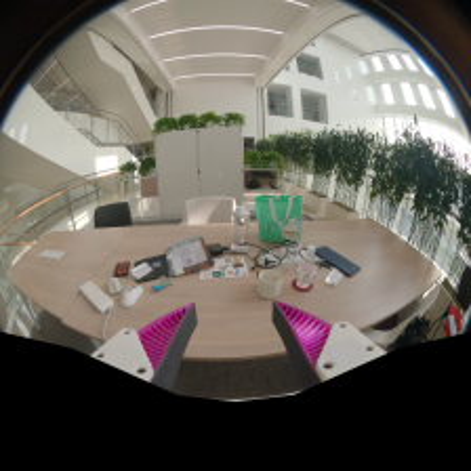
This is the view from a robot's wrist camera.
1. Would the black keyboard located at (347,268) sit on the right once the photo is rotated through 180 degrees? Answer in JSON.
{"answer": "no"}
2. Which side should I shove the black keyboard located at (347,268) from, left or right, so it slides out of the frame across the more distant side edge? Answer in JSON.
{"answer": "right"}
